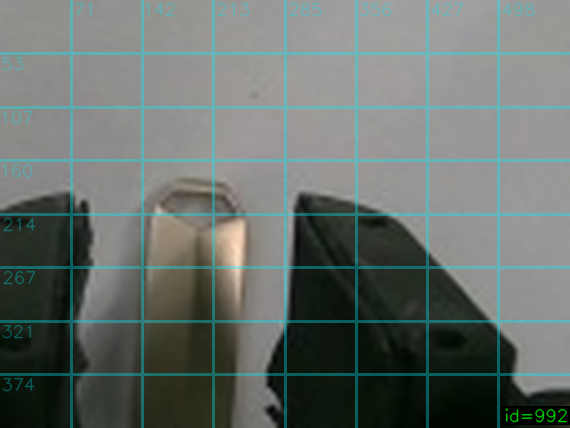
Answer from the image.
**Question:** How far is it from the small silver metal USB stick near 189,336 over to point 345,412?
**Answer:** Around 35mm, point to point.

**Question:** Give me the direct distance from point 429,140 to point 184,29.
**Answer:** Around 36mm.

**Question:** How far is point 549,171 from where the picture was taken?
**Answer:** About 140mm.

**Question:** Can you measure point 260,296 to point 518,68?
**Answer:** Looks like 49mm.

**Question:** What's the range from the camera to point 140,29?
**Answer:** 129mm, roughly.

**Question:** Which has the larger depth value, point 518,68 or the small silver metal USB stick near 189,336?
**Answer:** That would be point 518,68.

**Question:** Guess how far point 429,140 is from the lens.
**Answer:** Somewhere near 136mm.

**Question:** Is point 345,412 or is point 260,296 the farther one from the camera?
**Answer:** It's point 260,296.

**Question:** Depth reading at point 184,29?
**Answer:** Somewhere near 130mm.

